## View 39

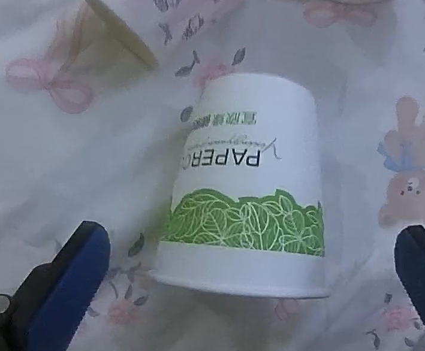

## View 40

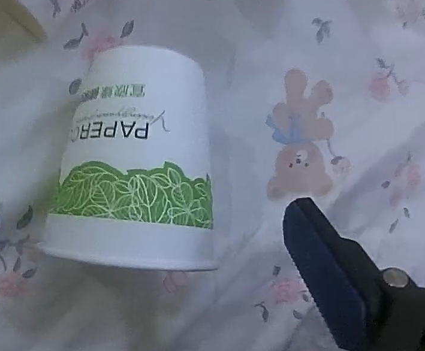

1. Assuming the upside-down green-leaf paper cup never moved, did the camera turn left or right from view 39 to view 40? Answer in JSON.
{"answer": "right"}
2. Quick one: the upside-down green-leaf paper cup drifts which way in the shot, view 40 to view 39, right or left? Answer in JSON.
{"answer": "right"}
